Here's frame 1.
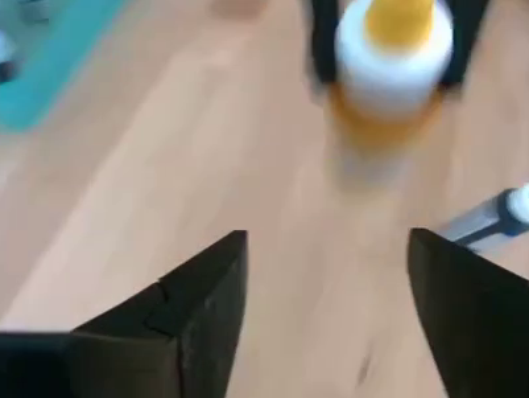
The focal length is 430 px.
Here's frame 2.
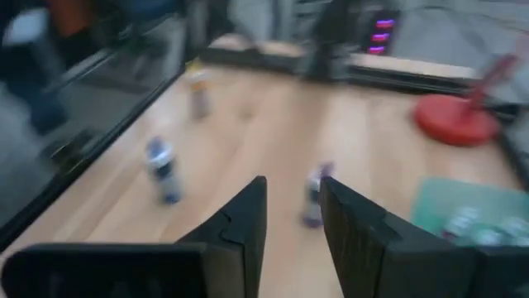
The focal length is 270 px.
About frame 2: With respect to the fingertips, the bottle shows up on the left side of the frame.
